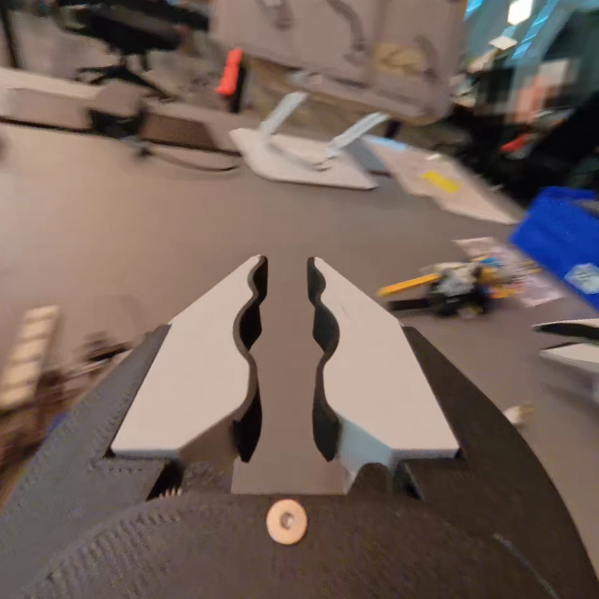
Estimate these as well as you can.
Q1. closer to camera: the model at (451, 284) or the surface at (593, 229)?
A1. The model at (451, 284)

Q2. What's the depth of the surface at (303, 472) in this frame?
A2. 21.4 centimetres

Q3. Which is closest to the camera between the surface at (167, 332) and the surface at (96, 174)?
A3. The surface at (167, 332)

